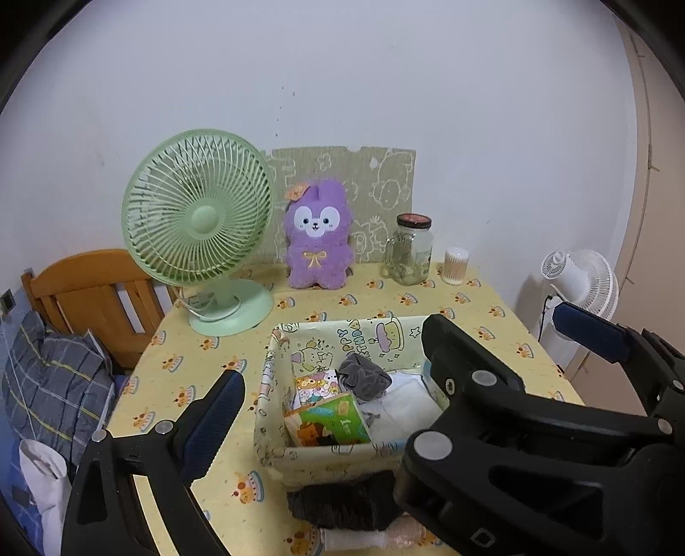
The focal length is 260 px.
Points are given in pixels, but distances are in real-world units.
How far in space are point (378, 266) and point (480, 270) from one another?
12.65 inches

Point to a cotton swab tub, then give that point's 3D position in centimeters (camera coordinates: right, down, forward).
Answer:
[456, 265], at (24.1, -7.2, 53.8)

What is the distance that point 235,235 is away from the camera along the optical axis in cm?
32.3

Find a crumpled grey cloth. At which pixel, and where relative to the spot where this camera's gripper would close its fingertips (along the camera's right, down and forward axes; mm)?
(364, 379), offset (20, 50, 138)

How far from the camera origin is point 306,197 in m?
0.504

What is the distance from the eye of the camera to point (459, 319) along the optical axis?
448 millimetres

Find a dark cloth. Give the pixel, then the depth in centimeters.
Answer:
(343, 500), 17.7 centimeters

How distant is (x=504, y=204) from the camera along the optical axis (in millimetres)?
592

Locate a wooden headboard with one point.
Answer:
[95,294]

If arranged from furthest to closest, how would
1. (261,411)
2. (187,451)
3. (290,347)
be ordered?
1. (290,347)
2. (261,411)
3. (187,451)

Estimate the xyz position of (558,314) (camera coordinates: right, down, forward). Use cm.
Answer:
(12.9, 1.0, 12.1)

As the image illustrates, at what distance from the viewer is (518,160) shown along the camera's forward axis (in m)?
0.525

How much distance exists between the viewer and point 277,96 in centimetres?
41.5

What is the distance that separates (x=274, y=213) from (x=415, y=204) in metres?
0.327

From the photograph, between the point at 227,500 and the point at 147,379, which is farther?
the point at 147,379

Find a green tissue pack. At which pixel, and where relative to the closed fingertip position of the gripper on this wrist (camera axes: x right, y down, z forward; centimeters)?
[335, 421], offset (-1.0, 7.9, 9.6)

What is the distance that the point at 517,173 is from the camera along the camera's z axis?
0.545 meters

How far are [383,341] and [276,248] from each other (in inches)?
15.80

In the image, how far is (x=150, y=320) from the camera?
2.058ft

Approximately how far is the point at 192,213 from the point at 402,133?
1.514 ft

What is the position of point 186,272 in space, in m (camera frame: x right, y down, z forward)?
(-0.213, -0.035, 0.305)

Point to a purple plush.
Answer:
(319,235)

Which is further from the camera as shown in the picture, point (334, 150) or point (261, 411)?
point (334, 150)
